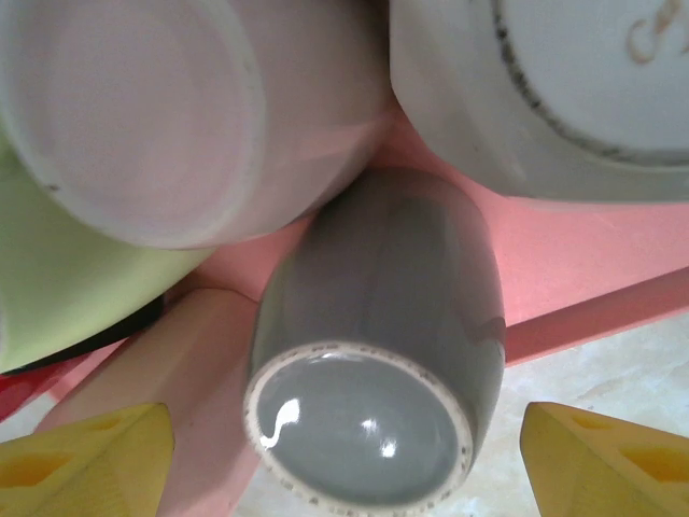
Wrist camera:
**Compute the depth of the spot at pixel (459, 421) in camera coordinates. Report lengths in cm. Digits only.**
8.6

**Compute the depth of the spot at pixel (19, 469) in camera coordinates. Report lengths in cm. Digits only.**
6.9

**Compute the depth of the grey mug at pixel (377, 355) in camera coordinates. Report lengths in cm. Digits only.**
8.3

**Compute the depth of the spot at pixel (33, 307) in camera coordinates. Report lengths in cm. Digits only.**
10.5

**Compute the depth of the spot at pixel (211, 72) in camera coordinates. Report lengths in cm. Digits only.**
6.7

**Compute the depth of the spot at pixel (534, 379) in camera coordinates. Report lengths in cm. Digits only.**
19.9

